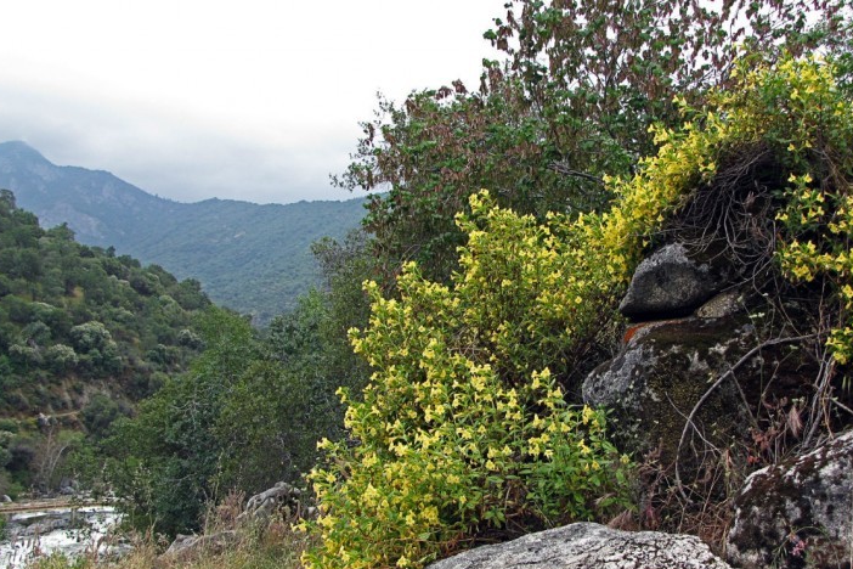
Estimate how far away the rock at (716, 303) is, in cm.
397.3
